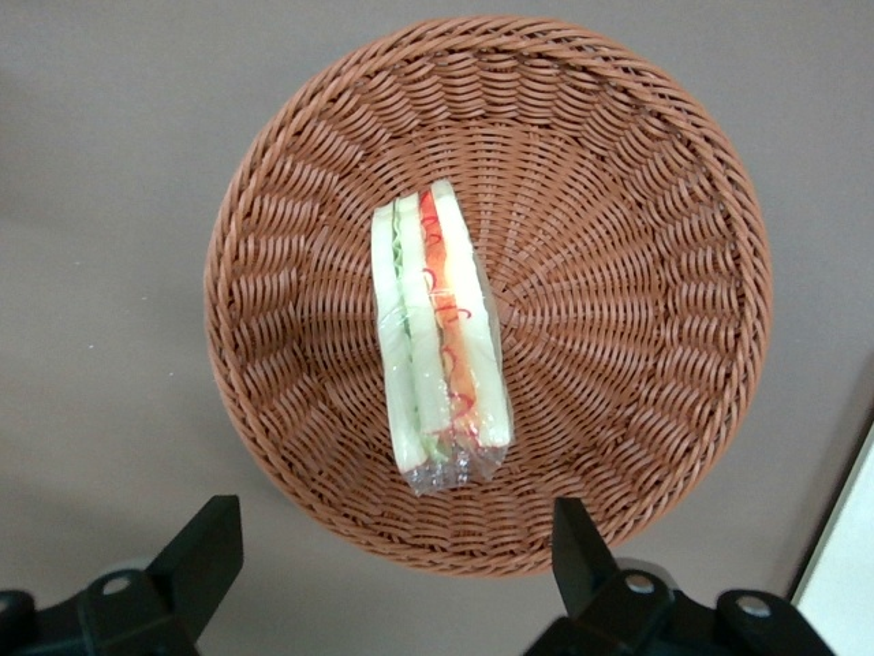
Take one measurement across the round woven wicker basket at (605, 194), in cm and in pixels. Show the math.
Actual size ≈ 28.8 cm
Edge pixels: (205, 295), (769, 295)
Apparent size = 769 − 205 = 564 px
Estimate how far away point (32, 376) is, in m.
0.339
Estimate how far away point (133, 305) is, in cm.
33.0
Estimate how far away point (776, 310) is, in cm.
32.6
